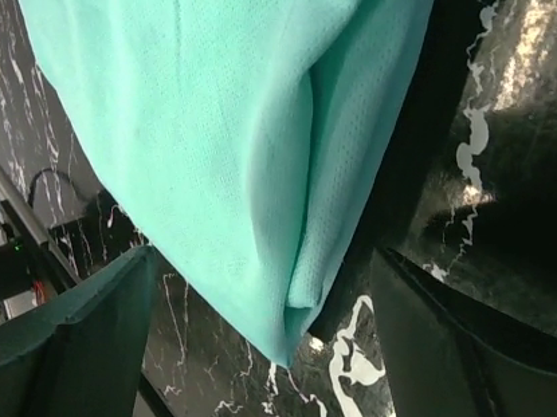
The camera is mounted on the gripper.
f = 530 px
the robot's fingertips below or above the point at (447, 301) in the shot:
above
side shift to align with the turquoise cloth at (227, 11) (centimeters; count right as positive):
-0.8
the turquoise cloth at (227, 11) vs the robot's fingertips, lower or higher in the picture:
higher
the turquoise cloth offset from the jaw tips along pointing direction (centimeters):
4.2
